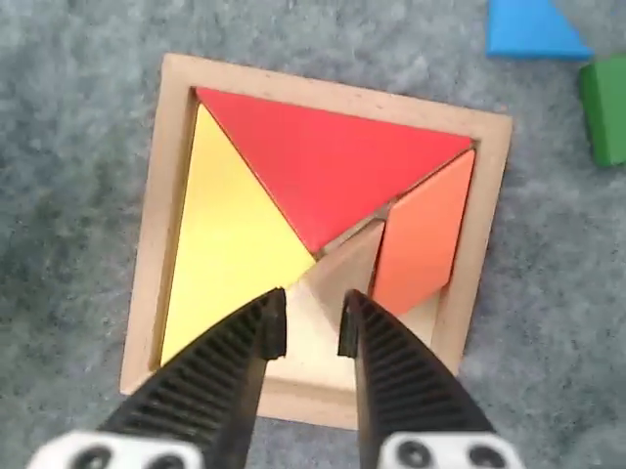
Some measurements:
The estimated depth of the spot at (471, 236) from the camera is 16.3 centimetres.
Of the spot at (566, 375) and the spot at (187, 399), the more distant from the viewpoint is the spot at (566, 375).
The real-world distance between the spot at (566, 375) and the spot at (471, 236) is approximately 7.1 centimetres.
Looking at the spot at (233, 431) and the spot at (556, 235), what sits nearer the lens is the spot at (233, 431).
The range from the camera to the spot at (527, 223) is 17.0 centimetres.
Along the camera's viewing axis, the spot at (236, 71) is 15.7 centimetres out.
